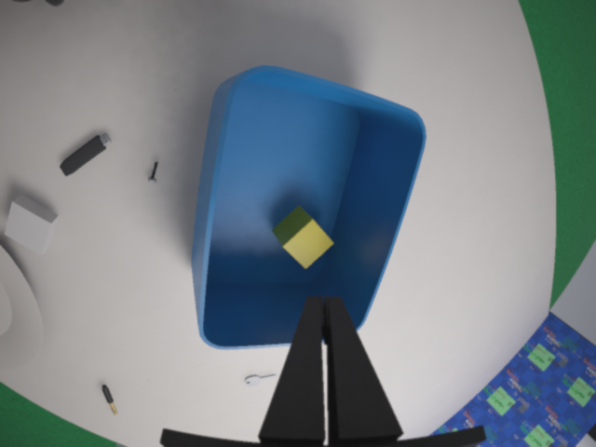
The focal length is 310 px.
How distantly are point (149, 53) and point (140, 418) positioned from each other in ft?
1.40

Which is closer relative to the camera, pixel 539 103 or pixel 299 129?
pixel 299 129

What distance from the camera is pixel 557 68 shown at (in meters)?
1.50

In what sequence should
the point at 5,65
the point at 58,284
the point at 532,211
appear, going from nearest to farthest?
1. the point at 5,65
2. the point at 58,284
3. the point at 532,211

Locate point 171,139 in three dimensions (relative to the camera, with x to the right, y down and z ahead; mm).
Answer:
(-98, -65, 218)

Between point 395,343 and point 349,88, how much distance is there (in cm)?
38.9

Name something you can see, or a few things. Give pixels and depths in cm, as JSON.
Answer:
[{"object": "bolt", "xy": [152, 177], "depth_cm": 21.9}, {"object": "block", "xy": [302, 237], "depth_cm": 25.0}, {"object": "key", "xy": [257, 379], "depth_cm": 34.9}, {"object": "bin", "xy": [285, 173], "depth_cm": 25.9}, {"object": "plug", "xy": [85, 154], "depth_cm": 19.0}]

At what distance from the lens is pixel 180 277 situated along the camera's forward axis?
265mm

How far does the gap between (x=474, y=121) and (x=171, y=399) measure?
511 mm

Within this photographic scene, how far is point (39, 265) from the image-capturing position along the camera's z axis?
0.21 metres

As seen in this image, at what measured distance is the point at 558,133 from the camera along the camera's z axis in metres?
1.75

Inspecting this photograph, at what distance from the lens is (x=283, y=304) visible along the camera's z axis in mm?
270

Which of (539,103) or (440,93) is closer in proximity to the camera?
(440,93)

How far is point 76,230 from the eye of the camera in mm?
214

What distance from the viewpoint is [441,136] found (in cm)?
30.7

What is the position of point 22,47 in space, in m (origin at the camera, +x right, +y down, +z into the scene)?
(-0.213, -0.136, 0.140)

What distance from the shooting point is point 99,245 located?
226mm

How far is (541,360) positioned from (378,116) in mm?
989
